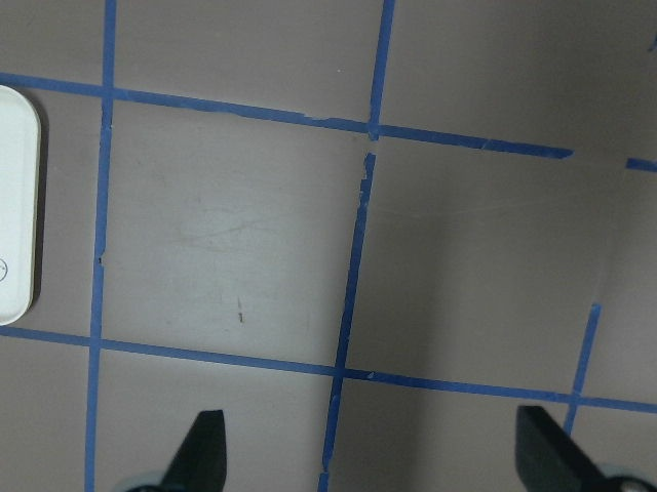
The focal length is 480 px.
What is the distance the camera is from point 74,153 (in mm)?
436

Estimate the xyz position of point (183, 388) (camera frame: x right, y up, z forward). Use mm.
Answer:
(-149, -142, 479)

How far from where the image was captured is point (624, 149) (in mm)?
439

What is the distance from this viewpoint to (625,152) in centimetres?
43.9

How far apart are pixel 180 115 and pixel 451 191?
0.258 m

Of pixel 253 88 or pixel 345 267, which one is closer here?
pixel 253 88

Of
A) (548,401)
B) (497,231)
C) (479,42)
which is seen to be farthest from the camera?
(548,401)

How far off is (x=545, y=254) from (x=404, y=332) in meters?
0.154

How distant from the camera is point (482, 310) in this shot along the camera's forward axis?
46.6 centimetres

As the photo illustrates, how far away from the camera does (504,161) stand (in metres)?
0.440

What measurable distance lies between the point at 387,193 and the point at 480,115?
0.358 ft

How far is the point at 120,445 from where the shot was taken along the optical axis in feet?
1.607

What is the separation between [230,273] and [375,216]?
5.85 inches

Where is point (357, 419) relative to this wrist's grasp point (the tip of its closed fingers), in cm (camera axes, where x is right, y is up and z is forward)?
(1.5, -11.8, 32.6)

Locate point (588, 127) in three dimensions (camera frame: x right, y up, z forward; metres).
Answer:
(0.235, 0.110, 0.435)

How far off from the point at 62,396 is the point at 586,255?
0.537 meters

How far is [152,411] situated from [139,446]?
0.043 metres

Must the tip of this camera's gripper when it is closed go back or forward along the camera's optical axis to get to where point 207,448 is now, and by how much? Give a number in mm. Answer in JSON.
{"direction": "back", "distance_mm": 36}

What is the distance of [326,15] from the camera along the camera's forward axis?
41.6 centimetres

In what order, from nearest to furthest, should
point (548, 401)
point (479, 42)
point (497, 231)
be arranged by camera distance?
point (479, 42) → point (497, 231) → point (548, 401)

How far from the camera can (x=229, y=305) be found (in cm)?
46.4

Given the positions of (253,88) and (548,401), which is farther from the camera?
(548,401)

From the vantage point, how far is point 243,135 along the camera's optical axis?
43.4 cm

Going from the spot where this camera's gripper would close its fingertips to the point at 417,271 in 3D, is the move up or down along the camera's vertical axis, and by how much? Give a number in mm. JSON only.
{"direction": "up", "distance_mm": 35}

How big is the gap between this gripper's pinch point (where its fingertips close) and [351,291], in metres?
0.302

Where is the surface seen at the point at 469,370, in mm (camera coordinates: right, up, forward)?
(139, -123, 477)

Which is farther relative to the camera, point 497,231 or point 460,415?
point 460,415
